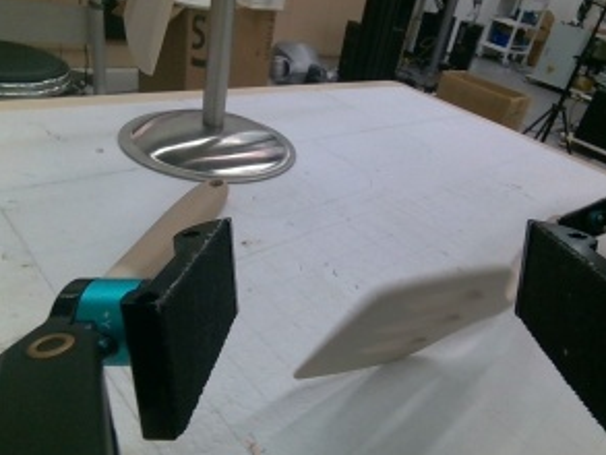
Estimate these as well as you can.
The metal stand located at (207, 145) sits 0.375 m from the camera.
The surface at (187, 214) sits 0.274 m from the camera.
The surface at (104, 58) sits 1.900 m from the camera.
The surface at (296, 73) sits 2.478 m from the camera.
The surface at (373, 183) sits 0.394 m from the camera.
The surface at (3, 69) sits 1.063 m from the camera.
